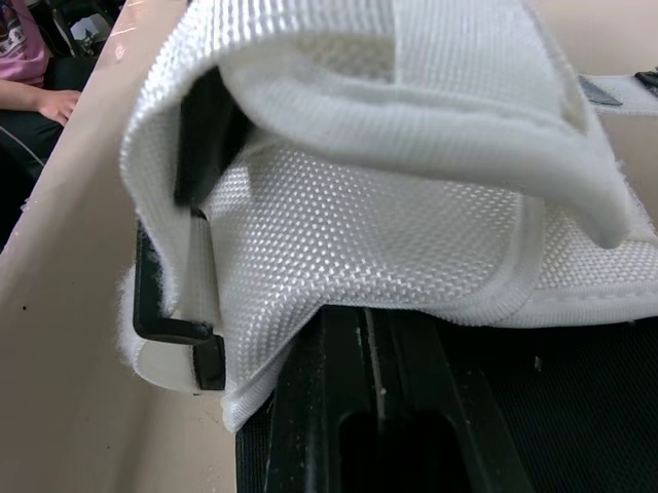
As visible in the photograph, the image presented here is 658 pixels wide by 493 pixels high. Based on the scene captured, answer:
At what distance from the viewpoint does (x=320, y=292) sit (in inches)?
2.49

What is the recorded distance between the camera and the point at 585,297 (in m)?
0.076

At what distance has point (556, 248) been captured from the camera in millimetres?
76

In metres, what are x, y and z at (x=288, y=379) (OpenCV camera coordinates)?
(-0.006, 0.020, 0.061)

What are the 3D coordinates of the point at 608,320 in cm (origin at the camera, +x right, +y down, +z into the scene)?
(5.6, 1.5, 8.0)

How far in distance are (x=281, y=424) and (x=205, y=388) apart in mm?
51

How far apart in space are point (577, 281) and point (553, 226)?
0.038ft

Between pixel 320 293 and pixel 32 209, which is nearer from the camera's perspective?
pixel 320 293

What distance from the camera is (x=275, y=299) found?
67mm

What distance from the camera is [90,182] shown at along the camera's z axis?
20.6cm

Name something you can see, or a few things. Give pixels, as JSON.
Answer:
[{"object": "strap", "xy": [411, 185]}]

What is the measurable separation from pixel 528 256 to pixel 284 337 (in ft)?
0.149

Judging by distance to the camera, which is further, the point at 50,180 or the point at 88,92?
the point at 88,92

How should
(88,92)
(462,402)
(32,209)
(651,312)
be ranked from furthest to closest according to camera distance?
(88,92), (32,209), (651,312), (462,402)

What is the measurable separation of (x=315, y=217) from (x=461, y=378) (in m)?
0.034

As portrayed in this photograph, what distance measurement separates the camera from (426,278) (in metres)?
0.063

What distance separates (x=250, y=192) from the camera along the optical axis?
7.5 cm

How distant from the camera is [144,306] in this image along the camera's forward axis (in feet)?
0.245
